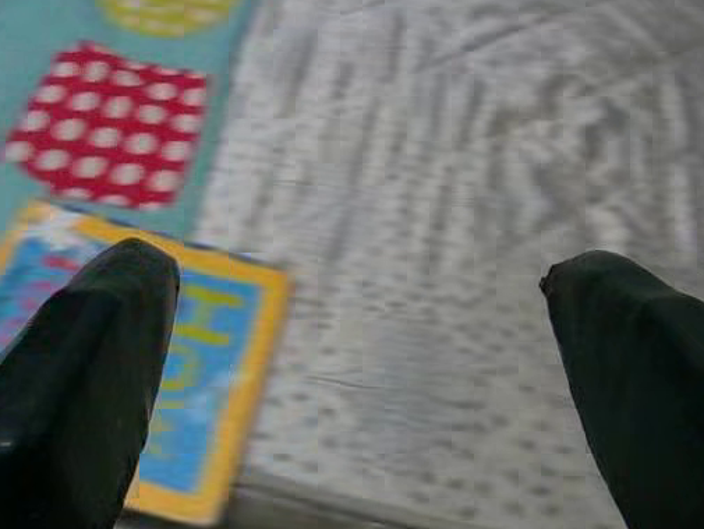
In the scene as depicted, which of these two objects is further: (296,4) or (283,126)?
(296,4)

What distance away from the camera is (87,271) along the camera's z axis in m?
0.083

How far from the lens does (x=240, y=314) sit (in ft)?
1.235

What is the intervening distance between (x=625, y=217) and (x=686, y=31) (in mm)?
303

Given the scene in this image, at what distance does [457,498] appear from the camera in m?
0.352

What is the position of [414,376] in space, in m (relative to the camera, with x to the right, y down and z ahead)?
(0.042, 0.075, 0.385)

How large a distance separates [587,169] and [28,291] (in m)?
0.454

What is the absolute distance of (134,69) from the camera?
18.56 inches

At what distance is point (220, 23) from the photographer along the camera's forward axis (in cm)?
51.9

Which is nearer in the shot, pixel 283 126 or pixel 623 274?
pixel 623 274

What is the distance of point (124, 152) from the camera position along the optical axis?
43.1cm

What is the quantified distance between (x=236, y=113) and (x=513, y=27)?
318mm

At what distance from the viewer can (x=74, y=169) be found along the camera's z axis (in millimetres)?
417

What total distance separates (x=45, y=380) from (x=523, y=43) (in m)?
0.612

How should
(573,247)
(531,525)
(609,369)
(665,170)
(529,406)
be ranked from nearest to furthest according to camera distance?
(609,369)
(531,525)
(529,406)
(573,247)
(665,170)

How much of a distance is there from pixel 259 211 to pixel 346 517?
221 mm

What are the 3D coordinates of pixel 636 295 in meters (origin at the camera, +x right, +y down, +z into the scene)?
(0.040, 0.004, 0.081)

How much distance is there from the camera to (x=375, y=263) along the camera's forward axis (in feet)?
1.390

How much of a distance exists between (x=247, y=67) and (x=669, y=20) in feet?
1.587

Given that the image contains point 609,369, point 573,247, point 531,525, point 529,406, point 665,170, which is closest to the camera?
point 609,369

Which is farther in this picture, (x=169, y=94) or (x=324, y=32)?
(x=324, y=32)

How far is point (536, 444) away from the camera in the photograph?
0.376m

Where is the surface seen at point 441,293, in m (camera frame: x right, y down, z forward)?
(0.065, 0.021, 0.420)
